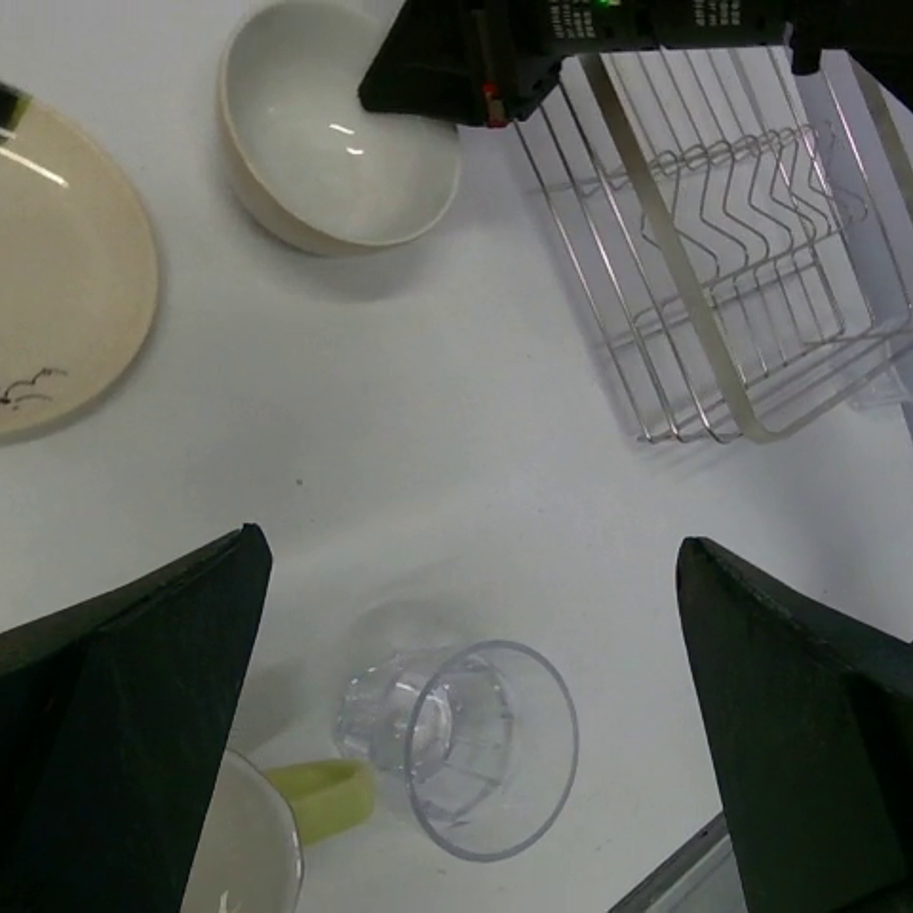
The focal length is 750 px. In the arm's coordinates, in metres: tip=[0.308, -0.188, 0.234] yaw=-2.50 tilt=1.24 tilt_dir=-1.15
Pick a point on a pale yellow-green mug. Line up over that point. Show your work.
Pale yellow-green mug: pixel (263, 816)
Going straight down, the gripper lands at: (208, 619)
Gap right in the picture ≈ -0.001 m
Gap up in the picture ≈ -0.065 m
Picture right, in the arm's axes = (cos(yaw), sin(yaw)) = (cos(-2.50), sin(-2.50)) = (-0.801, -0.598)
Picture up, in the arm's axes = (-sin(yaw), cos(yaw)) = (0.598, -0.801)
Move = gap right × picture right + gap up × picture up = -0.001 × (-0.801, -0.598) + (-0.065) × (0.598, -0.801) = (-0.038, 0.053) m
New position = tip + move = (0.308, -0.188) + (-0.038, 0.053) = (0.270, -0.135) m
Length of the move = √((-0.038)² + 0.053²) = 0.065 m
Lined up before moving (within 0.02 m)? 0.065 ≥ 0.02, so no
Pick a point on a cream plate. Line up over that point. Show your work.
Cream plate: pixel (27, 274)
Going straight down, the gripper lands at: (208, 619)
Gap right in the picture ≈ -0.093 m
Gap up in the picture ≈ 0.134 m
Picture right, in the arm's axes = (cos(yaw), sin(yaw)) = (cos(-2.50), sin(-2.50)) = (-0.801, -0.598)
Picture up, in the arm's axes = (-sin(yaw), cos(yaw)) = (0.598, -0.801)
Move = gap right × picture right + gap up × picture up = -0.093 × (-0.801, -0.598) + 0.134 × (0.598, -0.801) = (0.155, -0.052) m
New position = tip + move = (0.308, -0.188) + (0.155, -0.052) = (0.463, -0.240) m
Length of the move = √(0.155² + (-0.052)²) = 0.163 m
Lined up before moving (within 0.02 m)? 0.163 ≥ 0.02, so no
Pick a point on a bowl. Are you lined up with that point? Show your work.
Bowl: pixel (339, 179)
Going straight down, the gripper lands at: (208, 619)
Gap right in the picture ≈ 0.030 m
Gap up in the picture ≈ 0.224 m
Picture right, in the arm's axes = (cos(yaw), sin(yaw)) = (cos(-2.50), sin(-2.50)) = (-0.801, -0.598)
Picture up, in the arm's axes = (-sin(yaw), cos(yaw)) = (0.598, -0.801)
Move = gap right × picture right + gap up × picture up = 0.030 × (-0.801, -0.598) + 0.224 × (0.598, -0.801) = (0.110, -0.197) m
New position = tip + move = (0.308, -0.188) + (0.110, -0.197) = (0.418, -0.385) m
Length of the move = √(0.110² + (-0.197)²) = 0.226 m
Lined up (within 0.02 m)? 0.226 ≥ 0.02, so no
